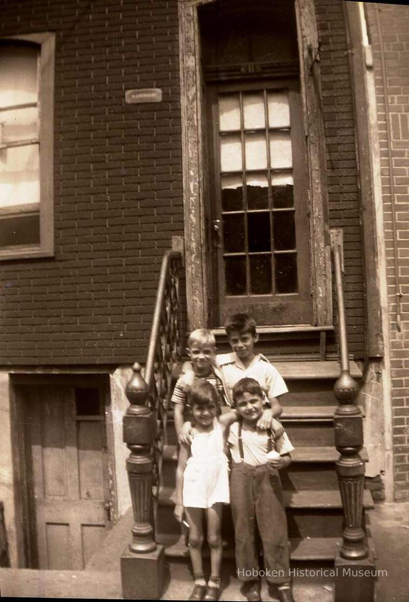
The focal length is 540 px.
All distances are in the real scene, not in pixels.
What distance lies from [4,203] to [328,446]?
11.9 feet

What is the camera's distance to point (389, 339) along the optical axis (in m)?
4.49

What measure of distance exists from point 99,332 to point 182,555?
7.56 ft

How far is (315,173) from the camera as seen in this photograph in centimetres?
466

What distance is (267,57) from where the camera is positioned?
500 centimetres

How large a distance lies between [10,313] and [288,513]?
10.6ft

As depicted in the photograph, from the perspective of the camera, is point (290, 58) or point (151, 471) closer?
point (151, 471)

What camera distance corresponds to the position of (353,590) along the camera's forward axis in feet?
9.51

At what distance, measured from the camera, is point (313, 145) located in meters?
4.66

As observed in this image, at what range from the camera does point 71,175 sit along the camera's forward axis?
5.04 meters

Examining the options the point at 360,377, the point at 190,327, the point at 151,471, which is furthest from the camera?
the point at 190,327

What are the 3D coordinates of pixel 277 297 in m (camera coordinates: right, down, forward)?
(0.65, -0.03, 4.88)

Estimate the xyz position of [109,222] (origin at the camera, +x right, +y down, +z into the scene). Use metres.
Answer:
(-0.87, -0.73, 4.99)

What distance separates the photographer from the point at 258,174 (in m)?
5.01

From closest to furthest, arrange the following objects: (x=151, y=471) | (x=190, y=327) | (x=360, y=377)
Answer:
1. (x=151, y=471)
2. (x=360, y=377)
3. (x=190, y=327)

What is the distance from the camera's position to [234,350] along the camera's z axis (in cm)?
344

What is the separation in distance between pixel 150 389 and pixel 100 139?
2608mm

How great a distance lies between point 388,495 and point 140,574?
234cm

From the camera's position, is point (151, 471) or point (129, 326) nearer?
point (151, 471)

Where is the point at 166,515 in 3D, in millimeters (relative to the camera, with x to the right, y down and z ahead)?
(-246, 1385, 3500)

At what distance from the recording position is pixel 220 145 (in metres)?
5.07

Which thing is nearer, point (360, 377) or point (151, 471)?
point (151, 471)

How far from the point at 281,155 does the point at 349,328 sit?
1.69 meters
